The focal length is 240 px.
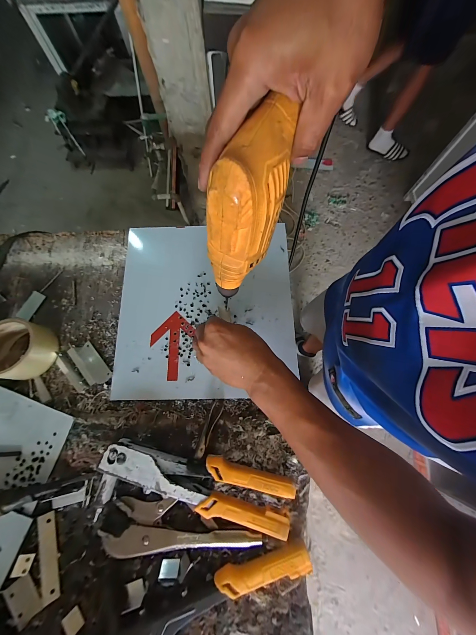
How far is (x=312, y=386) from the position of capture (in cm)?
73.0

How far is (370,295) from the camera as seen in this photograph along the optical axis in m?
0.30

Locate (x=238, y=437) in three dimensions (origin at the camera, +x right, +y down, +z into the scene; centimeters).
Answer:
(0.0, 16.7, 33.6)

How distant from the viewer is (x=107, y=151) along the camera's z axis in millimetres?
1640

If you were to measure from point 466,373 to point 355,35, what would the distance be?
24.2cm

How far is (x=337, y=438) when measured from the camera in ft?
0.77

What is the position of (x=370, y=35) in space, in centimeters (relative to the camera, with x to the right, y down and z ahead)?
(7.5, -15.9, 13.6)

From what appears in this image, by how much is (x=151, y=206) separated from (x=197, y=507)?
5.570 feet

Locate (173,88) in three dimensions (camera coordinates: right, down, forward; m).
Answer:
(-0.223, -0.785, 0.826)

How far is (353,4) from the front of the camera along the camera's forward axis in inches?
5.04

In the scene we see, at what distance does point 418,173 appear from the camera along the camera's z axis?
5.028 ft

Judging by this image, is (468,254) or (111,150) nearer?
(468,254)

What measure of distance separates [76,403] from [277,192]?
1.307ft

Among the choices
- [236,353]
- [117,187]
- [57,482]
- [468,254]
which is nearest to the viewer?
[468,254]

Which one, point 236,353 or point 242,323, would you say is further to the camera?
point 242,323

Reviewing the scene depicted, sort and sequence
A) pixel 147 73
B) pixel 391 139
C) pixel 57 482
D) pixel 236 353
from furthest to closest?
1. pixel 391 139
2. pixel 147 73
3. pixel 57 482
4. pixel 236 353

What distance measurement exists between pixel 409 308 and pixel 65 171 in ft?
7.21

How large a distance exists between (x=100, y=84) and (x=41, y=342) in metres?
2.10

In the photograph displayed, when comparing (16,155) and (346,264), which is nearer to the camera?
(346,264)

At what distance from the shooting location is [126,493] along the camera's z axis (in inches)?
12.52

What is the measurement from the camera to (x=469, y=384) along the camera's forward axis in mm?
189

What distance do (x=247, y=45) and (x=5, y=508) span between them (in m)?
0.52

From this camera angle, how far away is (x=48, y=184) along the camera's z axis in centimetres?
163.6
